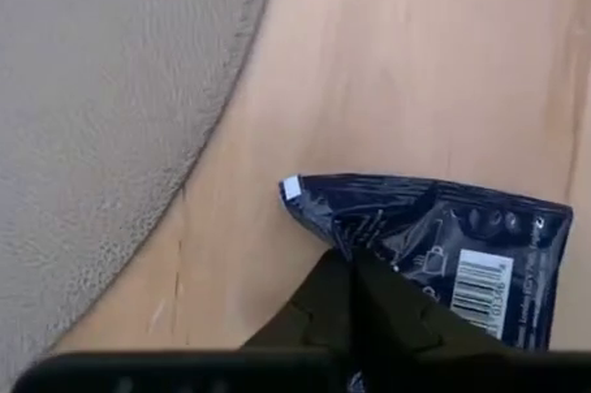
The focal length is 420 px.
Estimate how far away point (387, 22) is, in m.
0.105
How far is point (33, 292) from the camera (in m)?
0.099
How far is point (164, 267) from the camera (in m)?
0.103
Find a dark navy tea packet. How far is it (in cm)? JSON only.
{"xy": [470, 240], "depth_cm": 10.2}
